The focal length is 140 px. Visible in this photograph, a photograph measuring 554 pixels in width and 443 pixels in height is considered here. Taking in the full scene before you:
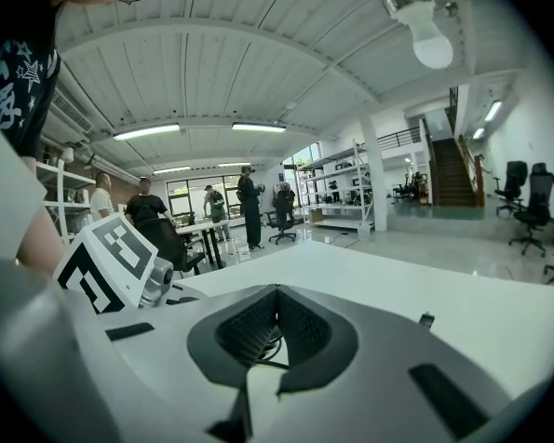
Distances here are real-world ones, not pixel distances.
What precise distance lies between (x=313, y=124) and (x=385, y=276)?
3972 millimetres

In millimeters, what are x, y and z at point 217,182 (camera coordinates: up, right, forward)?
(1495, -2316, 5119)

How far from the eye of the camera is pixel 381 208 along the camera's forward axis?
2.491 meters

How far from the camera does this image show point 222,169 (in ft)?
17.192

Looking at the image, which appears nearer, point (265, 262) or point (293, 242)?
point (265, 262)

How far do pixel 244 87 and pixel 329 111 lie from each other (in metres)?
1.926

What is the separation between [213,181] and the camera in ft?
16.705

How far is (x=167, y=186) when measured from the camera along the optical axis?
4.595m

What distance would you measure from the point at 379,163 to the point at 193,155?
16.082 ft

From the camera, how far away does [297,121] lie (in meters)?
2.962

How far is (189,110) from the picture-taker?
1.874 m

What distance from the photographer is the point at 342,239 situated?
8.442 ft

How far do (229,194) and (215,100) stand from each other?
3.623 meters

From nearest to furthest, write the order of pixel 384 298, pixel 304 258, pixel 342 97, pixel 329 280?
1. pixel 384 298
2. pixel 329 280
3. pixel 304 258
4. pixel 342 97

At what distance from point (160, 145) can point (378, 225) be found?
5516 millimetres

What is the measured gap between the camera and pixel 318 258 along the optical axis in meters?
0.397

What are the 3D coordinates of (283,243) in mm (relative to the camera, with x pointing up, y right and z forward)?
(-472, 140, 3010)

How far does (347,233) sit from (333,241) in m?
0.585

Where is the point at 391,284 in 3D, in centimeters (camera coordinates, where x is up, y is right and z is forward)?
(-12.1, 21.6, 21.2)

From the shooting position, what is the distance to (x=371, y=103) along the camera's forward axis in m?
2.012

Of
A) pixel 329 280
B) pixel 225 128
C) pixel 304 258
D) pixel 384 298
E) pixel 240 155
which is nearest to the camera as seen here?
pixel 384 298

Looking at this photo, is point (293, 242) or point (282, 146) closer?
point (293, 242)
